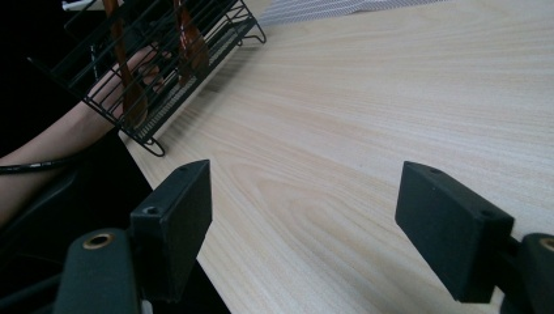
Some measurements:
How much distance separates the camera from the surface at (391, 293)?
about 11.7 cm
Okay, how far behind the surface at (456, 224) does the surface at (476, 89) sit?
about 8.1 cm
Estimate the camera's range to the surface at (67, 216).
about 39.4 cm
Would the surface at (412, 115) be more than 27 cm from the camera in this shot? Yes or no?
no
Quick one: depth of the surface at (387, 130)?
about 16.9 cm
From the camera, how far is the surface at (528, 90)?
about 13.4 cm
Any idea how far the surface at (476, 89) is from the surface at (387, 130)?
about 4.9 cm
